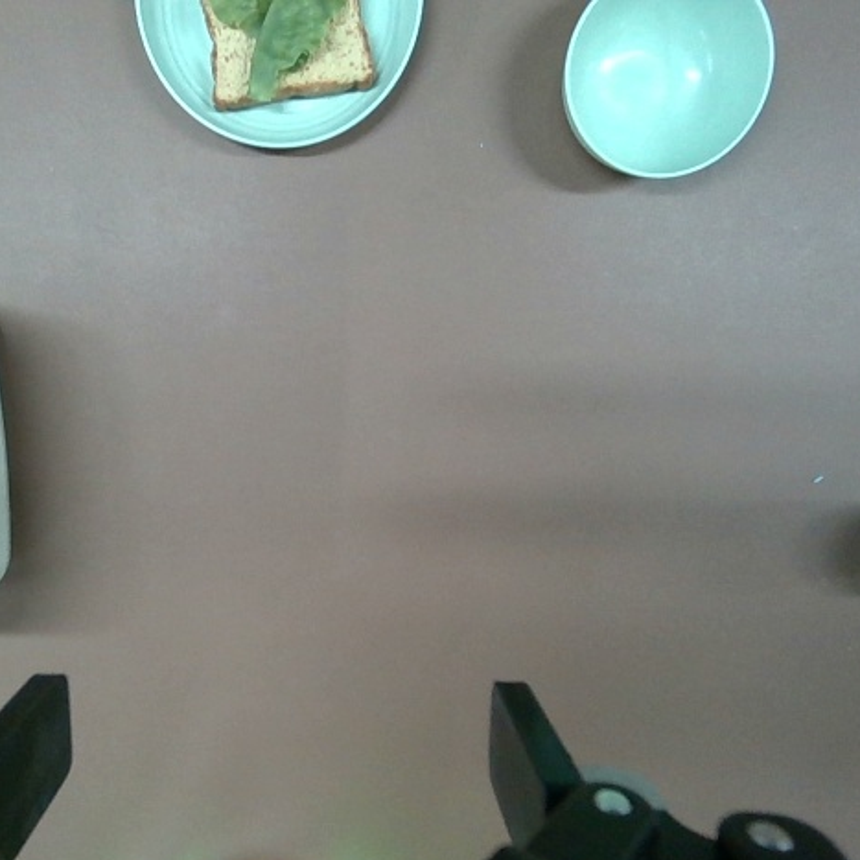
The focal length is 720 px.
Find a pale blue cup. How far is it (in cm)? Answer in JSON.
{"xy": [665, 83], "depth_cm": 50.3}
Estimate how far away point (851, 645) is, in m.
0.609
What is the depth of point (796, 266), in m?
0.541
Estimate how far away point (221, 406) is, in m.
0.573
